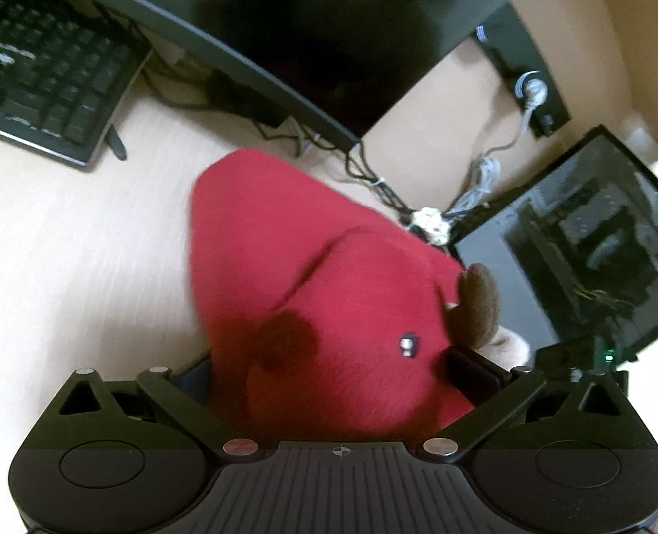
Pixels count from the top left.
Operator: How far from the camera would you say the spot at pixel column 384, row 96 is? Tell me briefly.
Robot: Depth: 0.246 m.
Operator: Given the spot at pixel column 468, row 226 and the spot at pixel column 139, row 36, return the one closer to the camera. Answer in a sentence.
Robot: It looks like the spot at pixel column 139, row 36 is nearer.
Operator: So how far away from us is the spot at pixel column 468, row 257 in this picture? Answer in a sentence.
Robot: The spot at pixel column 468, row 257 sits about 0.581 m away.
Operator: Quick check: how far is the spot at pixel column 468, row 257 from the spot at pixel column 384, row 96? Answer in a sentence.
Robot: It comes to 0.412 m.
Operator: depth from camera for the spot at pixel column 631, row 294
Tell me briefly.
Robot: Roughly 0.347 m.
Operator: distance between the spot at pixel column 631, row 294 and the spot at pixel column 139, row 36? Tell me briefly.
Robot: Around 0.655 m, point to point.
